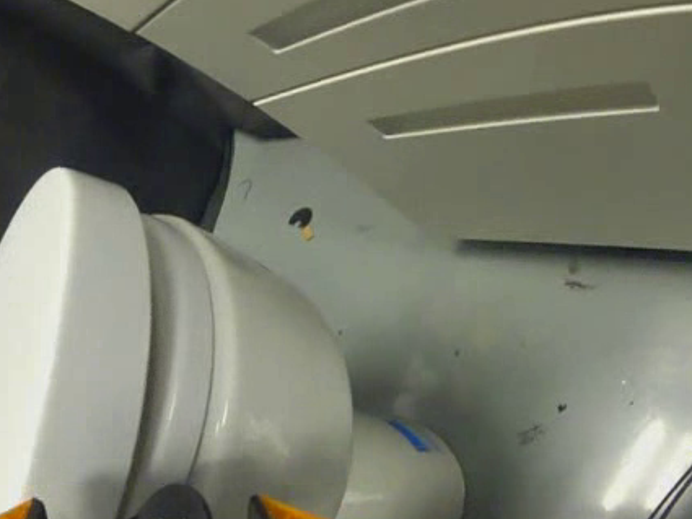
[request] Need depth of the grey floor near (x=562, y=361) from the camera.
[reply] Estimated at 0.596 meters.
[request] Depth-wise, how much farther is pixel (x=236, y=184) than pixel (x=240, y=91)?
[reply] That's about 0.850 meters.
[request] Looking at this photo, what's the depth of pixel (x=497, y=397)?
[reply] That's 0.628 meters.
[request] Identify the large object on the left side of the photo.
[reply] It is a smooth white rounded object made of stacked layers, with a flat disc at one end.
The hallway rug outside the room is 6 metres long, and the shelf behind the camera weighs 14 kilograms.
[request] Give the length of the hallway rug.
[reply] The hallway rug is 6 metres long.
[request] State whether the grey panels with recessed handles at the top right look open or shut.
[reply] Shut
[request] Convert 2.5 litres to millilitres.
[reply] 2,500 millilitres
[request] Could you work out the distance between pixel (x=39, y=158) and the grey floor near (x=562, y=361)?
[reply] Around 1.128 meters, point to point.
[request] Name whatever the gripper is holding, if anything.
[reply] Nothing can be seen held in the gripper.
